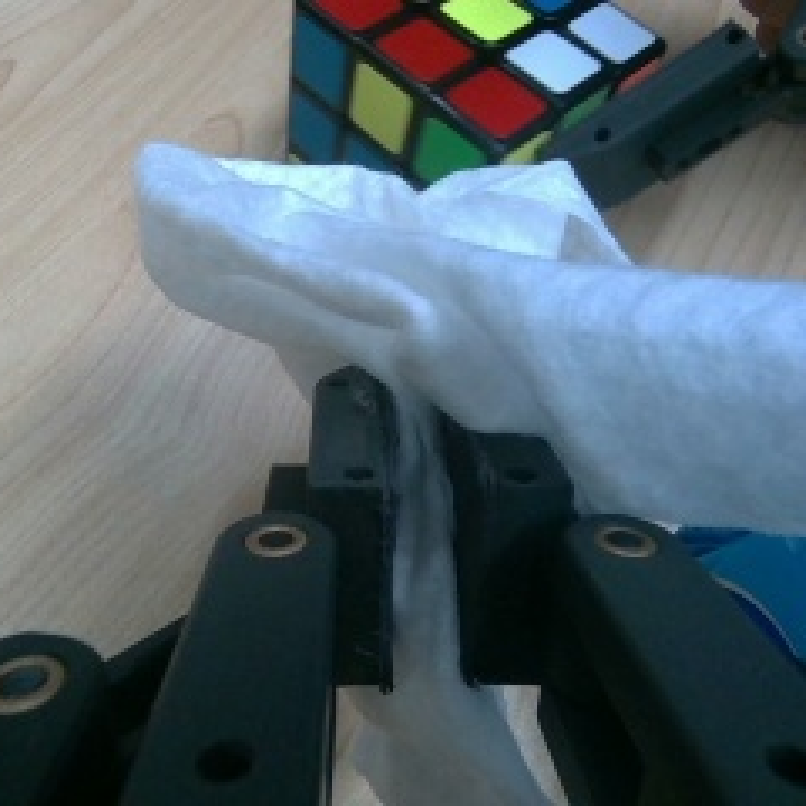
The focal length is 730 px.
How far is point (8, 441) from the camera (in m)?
0.15
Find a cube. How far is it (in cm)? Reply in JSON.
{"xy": [434, 85], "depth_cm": 14.6}
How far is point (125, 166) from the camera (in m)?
0.19
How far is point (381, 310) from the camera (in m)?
0.09
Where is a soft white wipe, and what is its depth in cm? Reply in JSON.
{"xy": [777, 408], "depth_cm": 7.3}
